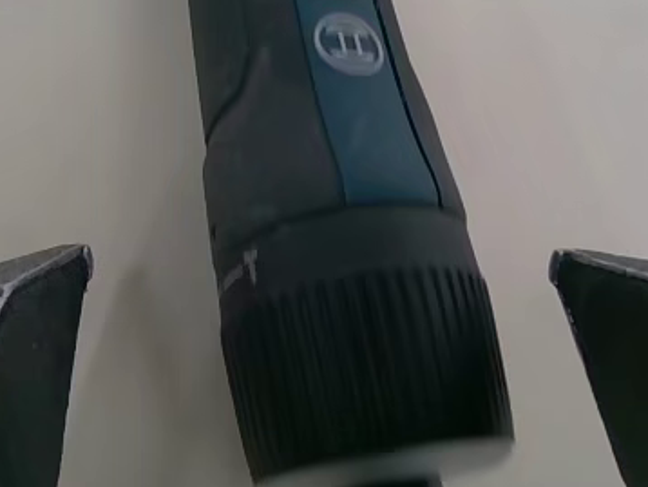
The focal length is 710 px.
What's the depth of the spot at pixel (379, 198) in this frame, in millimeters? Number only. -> 91
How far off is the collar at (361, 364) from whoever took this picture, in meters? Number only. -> 0.084
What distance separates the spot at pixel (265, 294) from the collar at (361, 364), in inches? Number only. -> 0.6
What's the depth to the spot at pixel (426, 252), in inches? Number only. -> 3.5
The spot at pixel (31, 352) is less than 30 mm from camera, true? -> no
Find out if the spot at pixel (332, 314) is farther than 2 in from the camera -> yes
